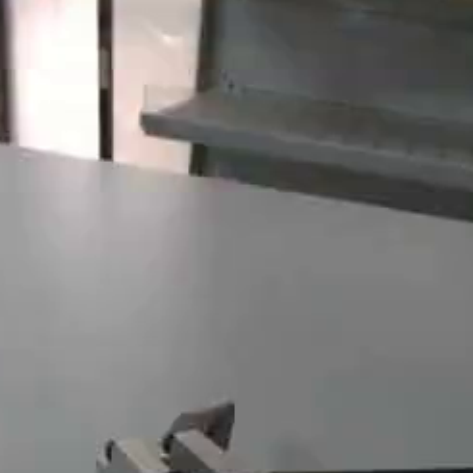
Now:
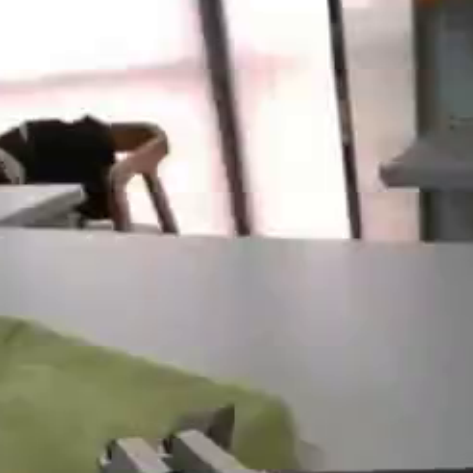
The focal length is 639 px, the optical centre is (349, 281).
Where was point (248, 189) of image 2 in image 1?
[12, 121]
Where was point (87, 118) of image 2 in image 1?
out of view
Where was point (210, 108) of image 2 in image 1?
out of view
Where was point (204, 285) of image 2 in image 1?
out of view
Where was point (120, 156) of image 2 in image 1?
out of view
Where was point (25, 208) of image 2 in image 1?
out of view
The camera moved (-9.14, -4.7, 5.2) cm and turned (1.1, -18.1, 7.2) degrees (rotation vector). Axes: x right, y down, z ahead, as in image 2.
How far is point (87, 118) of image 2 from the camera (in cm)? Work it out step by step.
Same point in image 1: out of view, so can't triangulate
Estimated depth ≈ 194.6 cm
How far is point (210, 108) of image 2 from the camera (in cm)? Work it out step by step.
Same point in image 1: out of view, so can't triangulate
Estimated depth ≈ 198.4 cm
